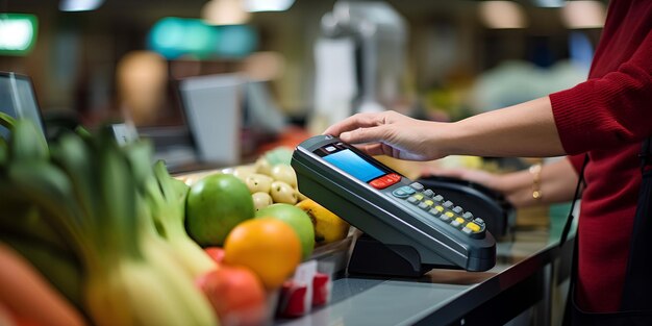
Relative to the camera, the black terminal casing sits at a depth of 4.5 feet.
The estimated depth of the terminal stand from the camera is 4.6 feet.
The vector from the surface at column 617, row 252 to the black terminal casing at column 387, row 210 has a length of 1.0 feet.
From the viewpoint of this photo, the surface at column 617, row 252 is 4.9 feet away.
